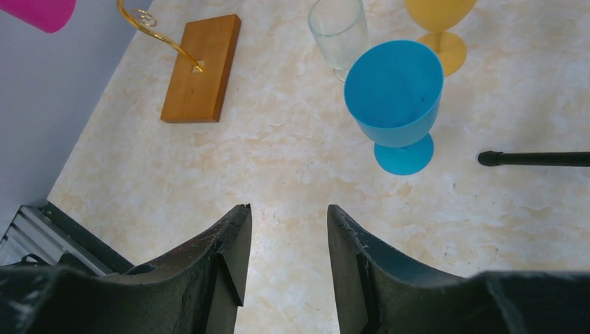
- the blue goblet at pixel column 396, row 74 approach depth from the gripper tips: 17.9 centimetres
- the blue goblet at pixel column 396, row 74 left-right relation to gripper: Right
